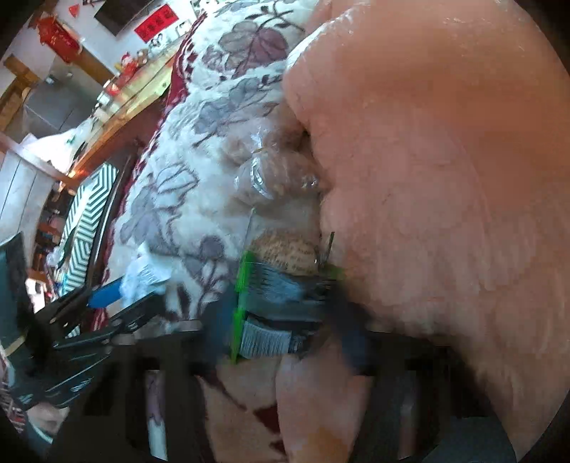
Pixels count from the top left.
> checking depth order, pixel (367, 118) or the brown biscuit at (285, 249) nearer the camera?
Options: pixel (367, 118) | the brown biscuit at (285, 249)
pixel (367, 118)
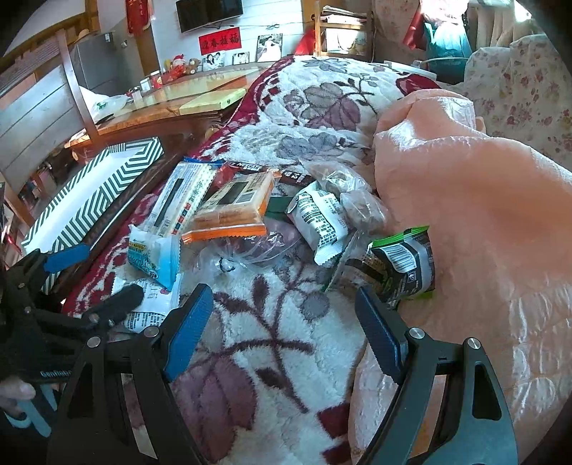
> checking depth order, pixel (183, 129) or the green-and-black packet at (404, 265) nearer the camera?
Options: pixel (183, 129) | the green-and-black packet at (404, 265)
the green-and-black packet at (404, 265)
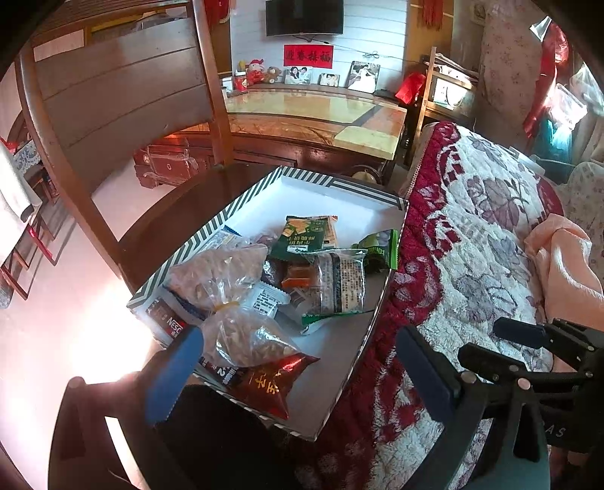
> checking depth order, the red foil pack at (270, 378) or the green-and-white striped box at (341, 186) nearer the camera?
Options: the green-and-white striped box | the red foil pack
the red foil pack
